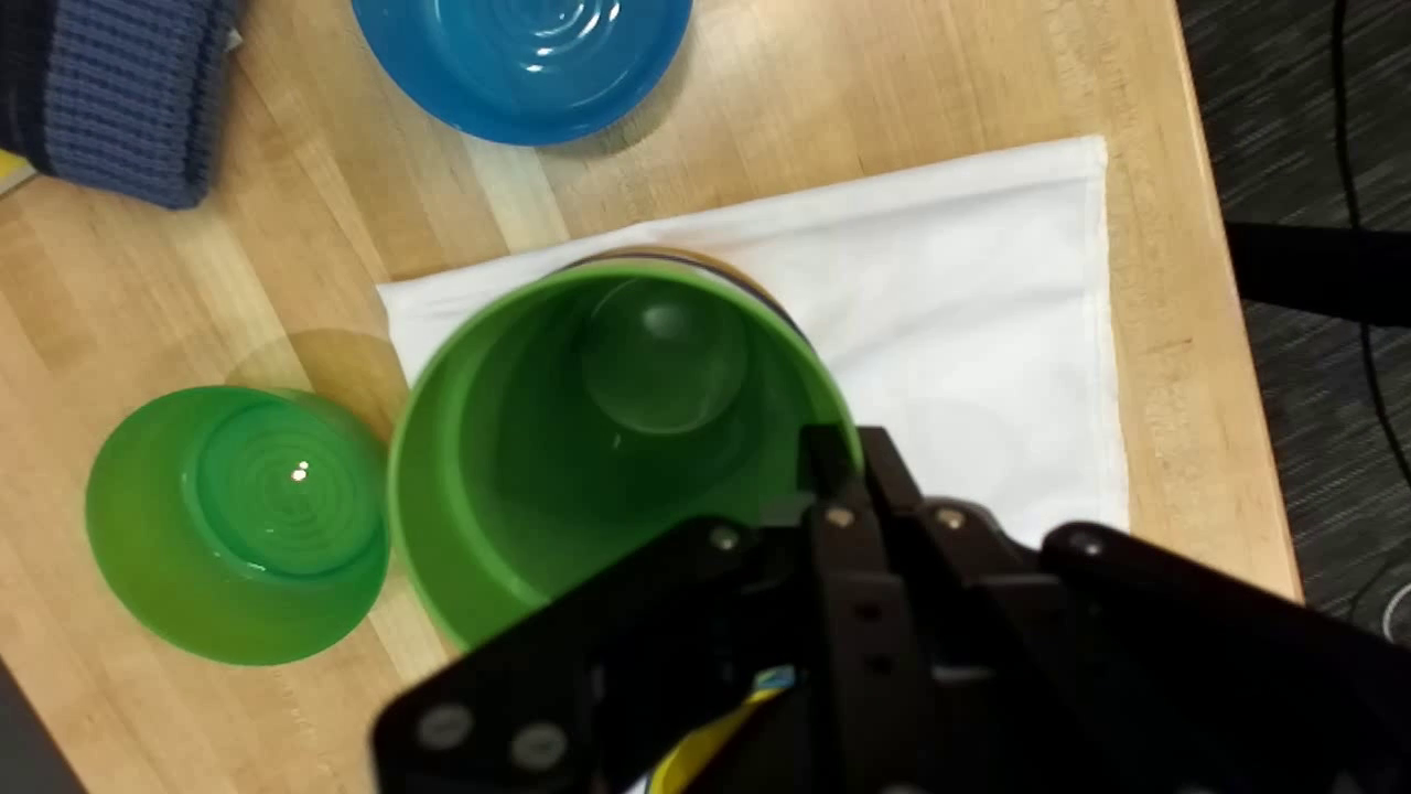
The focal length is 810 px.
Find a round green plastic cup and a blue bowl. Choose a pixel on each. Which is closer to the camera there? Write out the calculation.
Round green plastic cup: at (237, 522), depth ≈ 37.2 cm
Blue bowl: at (526, 70), depth ≈ 33.0 cm
Depths: 33.0 < 37.2
Answer: blue bowl
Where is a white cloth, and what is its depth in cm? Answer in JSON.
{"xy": [933, 263], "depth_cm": 34.5}
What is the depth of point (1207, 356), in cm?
35.9
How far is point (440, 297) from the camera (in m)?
0.345
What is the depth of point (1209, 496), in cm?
37.5
